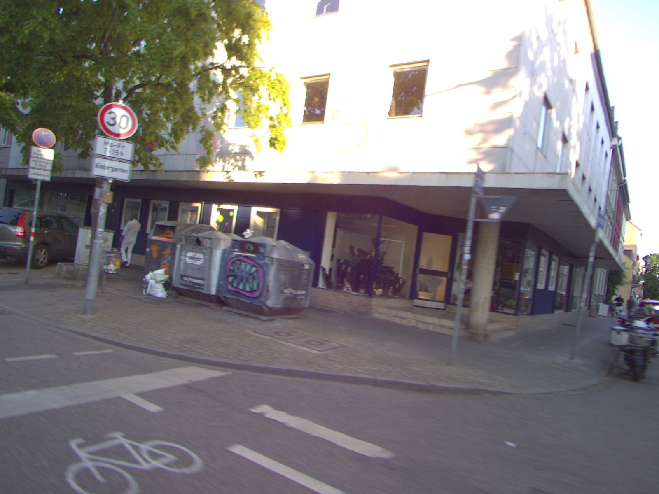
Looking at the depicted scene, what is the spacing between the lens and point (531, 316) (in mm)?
12822

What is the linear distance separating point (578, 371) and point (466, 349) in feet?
7.42

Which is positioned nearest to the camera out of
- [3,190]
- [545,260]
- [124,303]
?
[124,303]

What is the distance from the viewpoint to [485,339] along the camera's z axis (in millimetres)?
9306

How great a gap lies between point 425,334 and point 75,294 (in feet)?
25.9

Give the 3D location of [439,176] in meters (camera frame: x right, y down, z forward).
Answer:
(2.32, -1.42, 8.53)

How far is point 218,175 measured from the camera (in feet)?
39.7

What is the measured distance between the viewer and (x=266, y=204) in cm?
1314

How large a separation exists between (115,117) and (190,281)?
3608 mm

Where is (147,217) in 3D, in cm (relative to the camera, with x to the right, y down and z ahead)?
(-727, -111, 1653)

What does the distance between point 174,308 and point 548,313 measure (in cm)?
1331

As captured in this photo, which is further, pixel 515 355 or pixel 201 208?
pixel 201 208

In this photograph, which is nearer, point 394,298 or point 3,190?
point 394,298

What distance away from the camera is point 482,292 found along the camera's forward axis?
370 inches

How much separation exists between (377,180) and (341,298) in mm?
3590

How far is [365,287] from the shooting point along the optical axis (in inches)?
449

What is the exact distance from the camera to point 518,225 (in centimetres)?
1181

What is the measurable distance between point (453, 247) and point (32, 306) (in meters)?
10.6

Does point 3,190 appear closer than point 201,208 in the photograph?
No

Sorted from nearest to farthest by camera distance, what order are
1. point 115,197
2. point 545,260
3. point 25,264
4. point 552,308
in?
point 25,264 < point 545,260 < point 552,308 < point 115,197

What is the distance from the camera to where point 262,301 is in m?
8.12

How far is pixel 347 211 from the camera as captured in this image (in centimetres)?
1152

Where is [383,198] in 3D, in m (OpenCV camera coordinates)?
(1.46, -1.25, 10.93)
